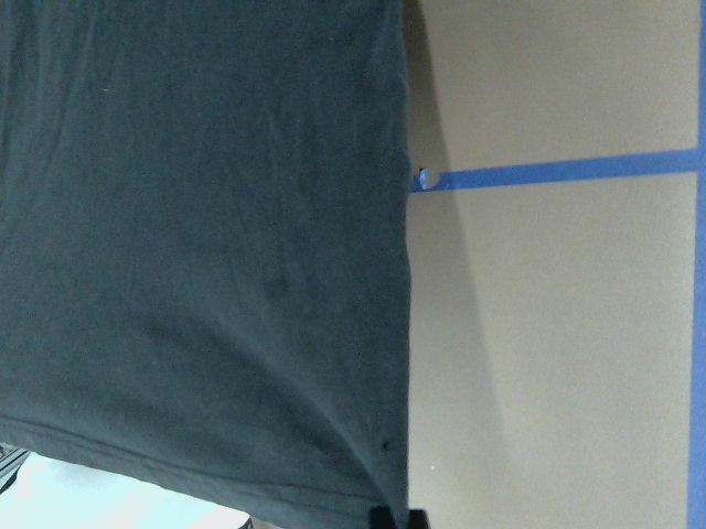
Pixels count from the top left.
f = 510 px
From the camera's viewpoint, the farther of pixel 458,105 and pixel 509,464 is pixel 509,464.
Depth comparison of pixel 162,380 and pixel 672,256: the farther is pixel 162,380.
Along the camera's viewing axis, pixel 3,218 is 0.362 m out.
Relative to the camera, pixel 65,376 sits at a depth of 0.325 m.
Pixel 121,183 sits 0.314 m from the camera.
